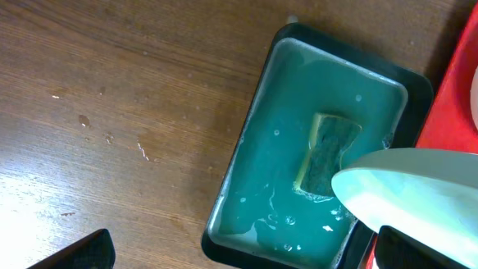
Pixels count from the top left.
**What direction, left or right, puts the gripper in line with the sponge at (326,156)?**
right

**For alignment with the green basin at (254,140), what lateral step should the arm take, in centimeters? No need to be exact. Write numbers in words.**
right one centimetre

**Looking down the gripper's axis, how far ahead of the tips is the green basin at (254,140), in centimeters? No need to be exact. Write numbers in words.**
twenty-two centimetres

